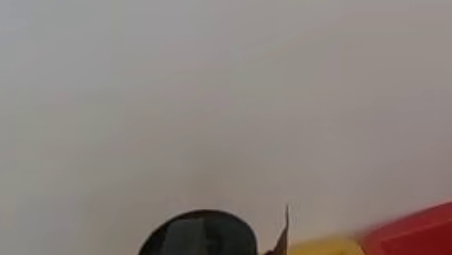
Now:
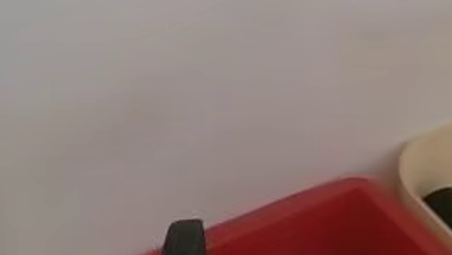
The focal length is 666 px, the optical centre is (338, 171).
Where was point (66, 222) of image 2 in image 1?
[349, 179]
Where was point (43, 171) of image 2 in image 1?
[339, 132]
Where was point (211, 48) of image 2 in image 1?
out of view
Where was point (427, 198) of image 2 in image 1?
out of view
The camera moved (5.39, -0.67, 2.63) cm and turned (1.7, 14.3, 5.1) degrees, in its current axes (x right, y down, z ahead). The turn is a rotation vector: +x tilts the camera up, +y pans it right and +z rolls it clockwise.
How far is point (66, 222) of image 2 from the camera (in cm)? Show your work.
Same point in image 1: (349, 179)
Lens distortion: small
Corrected for the turn = (349, 179) rotated by (-1.7, -14.3, -5.1) degrees = (182, 206)
Disparity in x = 182 - 66 = 116 px
Pixels from centre = 182 - 338 = -156 px
Depth = (focal length · move right - pixels from centre · move ahead) / disparity = (666 · 5.39 - (-156) · 2.63) / 116 = (3589.74 - (-410.28)) / 116 = 4000.02 / 116 = 34.5 cm
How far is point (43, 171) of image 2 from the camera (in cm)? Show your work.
Same point in image 1: (339, 132)
Lens distortion: small
Corrected for the turn = (339, 132) rotated by (-1.7, -14.3, -5.1) degrees = (167, 159)
Disparity in x = 167 - 43 = 124 px
Pixels from centre = 167 - 338 = -171 px
Depth = (focal length · move right - pixels from centre · move ahead) / disparity = (666 · 5.39 - (-171) · 2.63) / 124 = (3589.74 - (-449.73)) / 124 = 4039.47 / 124 = 32.6 cm
